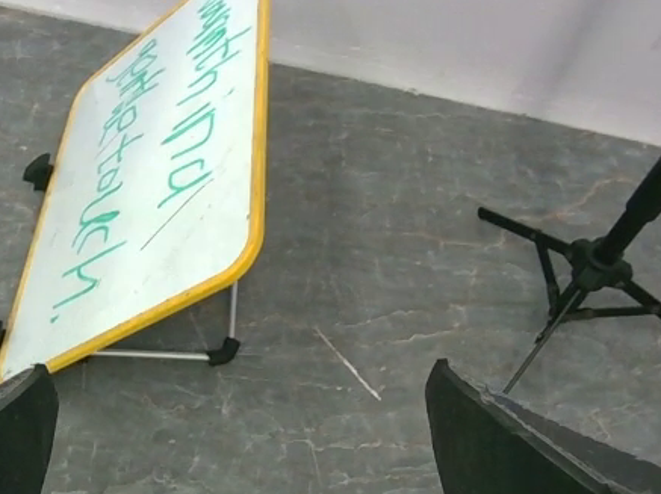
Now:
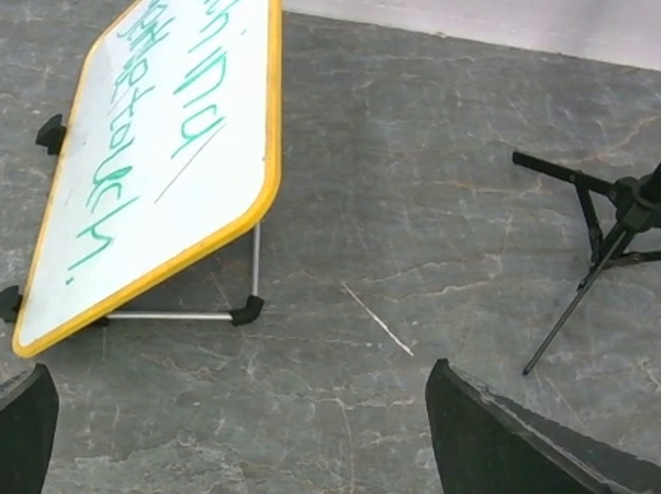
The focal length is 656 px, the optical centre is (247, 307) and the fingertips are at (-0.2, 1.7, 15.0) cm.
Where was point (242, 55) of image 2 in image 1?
[229, 114]
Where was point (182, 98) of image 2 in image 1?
[170, 150]
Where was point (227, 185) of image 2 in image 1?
[213, 238]
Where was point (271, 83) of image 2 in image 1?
[256, 144]
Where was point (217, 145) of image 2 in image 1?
[203, 199]
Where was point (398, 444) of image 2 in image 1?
[364, 486]
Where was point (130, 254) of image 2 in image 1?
[116, 297]
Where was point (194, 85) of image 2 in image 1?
[182, 138]
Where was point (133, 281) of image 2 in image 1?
[119, 324]
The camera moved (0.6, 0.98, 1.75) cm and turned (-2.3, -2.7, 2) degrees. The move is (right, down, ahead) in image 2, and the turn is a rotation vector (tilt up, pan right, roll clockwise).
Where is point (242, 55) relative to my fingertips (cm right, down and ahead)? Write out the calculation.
Same point in image 1: (229, 114)
Lens distortion: small
Corrected for the turn = (229, 114) rotated by (2.3, 2.7, -2) degrees = (253, 85)
Disparity in y = 85 - 55 = 30 px
Pixels from centre = 85 - 307 = -222 px
Depth = (focal length * move down - pixels from centre * move ahead) / disparity = (656 * 0.98 - (-222) * 1.75) / 30 = (642.88 - (-388.5)) / 30 = 1031.38 / 30 = 34.4 cm
Right of the camera = (x - centre x) * depth / focal length = (242 - 247) * 34.4 / 656 = -0.3 cm
Down from the camera = (y - centre y) * depth / focal length = (55 - 307) * 34.4 / 656 = -13.2 cm
Offset = (right, down, depth) - fingertips = (-0.3, -13.2, 34.4) - (-0.2, 1.7, 15.0) = (-0.1, -14.9, 19.4) cm
Between the fingers? no
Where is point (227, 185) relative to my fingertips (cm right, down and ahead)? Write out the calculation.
Same point in image 1: (213, 238)
Lens distortion: small
Corrected for the turn = (213, 238) rotated by (2.3, 2.7, -2) degrees = (241, 212)
Disparity in y = 212 - 185 = 27 px
Pixels from centre = 212 - 307 = -95 px
Depth = (focal length * move down - pixels from centre * move ahead) / disparity = (656 * 0.98 - (-95) * 1.75) / 27 = (642.88 - (-166.25)) / 27 = 809.13 / 27 = 30.0 cm
Right of the camera = (x - centre x) * depth / focal length = (227 - 247) * 30.0 / 656 = -0.9 cm
Down from the camera = (y - centre y) * depth / focal length = (185 - 307) * 30.0 / 656 = -5.6 cm
Offset = (right, down, depth) - fingertips = (-0.9, -5.6, 30.0) - (-0.2, 1.7, 15.0) = (-0.7, -7.3, 15.0) cm
Between the fingers? no
